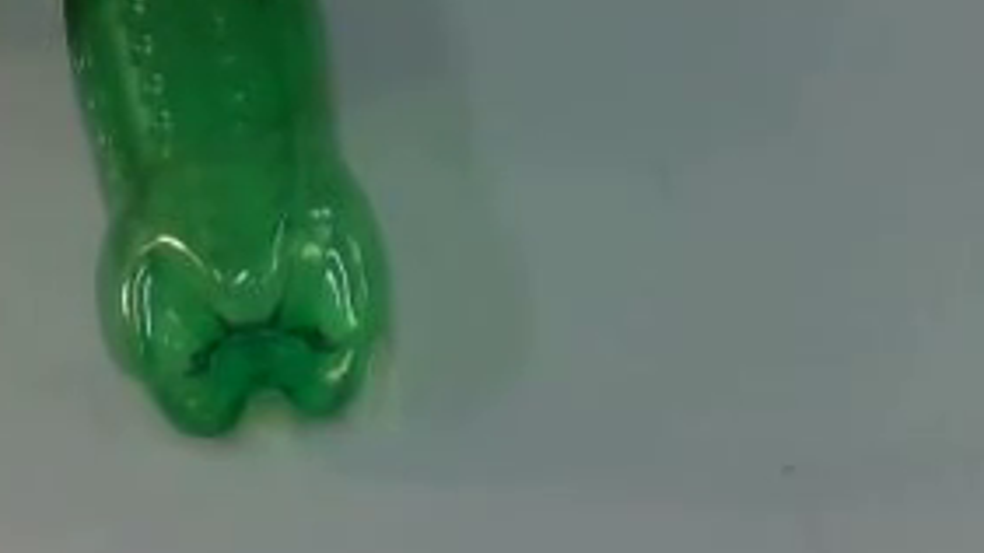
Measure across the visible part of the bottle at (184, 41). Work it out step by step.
Real size ≈ 5.8 cm
Edge pixels: (71, 56), (321, 24)
Size in the image = √((321 - 71)² + (56 - 24)²) = 252 px
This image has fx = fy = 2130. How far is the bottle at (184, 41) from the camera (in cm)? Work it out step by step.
Distance from the camera = focal length · real size / size in the image = 2130 · 5.8 / 252 = 49.0 cm
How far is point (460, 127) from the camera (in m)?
0.53
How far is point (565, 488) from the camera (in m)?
0.47
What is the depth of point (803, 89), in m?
0.54
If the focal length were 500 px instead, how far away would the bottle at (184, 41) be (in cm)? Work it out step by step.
Distance from the camera = focal length · real size / size in the image = 500 · 5.8 / 252 = 11.5 cm
